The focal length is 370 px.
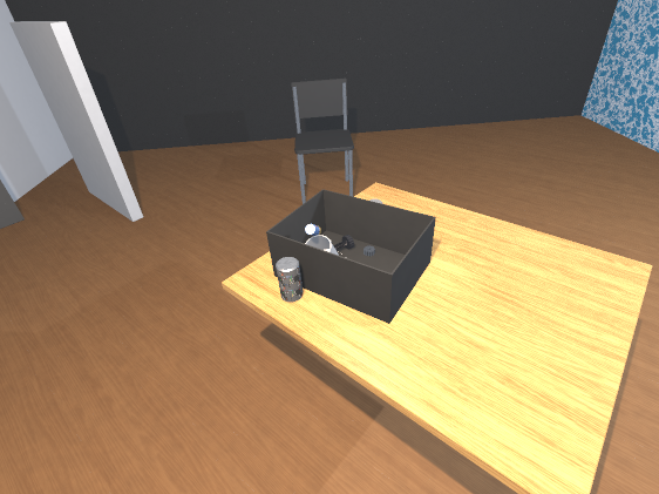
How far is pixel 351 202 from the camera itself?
1242 mm

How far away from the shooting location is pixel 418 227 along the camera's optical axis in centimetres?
114.8

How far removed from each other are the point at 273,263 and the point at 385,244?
37.9 cm

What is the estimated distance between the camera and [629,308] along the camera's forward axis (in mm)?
1003

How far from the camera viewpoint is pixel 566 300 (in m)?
1.035

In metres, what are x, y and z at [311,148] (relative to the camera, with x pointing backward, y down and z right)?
(-2.731, -0.727, -0.135)

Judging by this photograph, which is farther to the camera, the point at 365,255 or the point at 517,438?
the point at 365,255

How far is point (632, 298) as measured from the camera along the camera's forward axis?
1029 mm

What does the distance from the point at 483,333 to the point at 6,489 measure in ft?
5.824

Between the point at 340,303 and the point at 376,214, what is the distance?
0.324 m

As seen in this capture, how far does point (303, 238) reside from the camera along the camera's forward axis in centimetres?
126.1

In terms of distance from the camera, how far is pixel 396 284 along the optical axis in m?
0.957

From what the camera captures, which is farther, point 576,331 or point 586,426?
point 576,331

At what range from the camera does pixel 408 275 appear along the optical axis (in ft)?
3.365

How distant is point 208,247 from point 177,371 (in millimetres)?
1017

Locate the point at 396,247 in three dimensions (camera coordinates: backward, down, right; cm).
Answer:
(-123.6, -0.1, 22.2)

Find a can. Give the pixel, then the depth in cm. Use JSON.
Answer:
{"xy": [289, 278], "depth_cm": 103.1}

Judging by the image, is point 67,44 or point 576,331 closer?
point 576,331
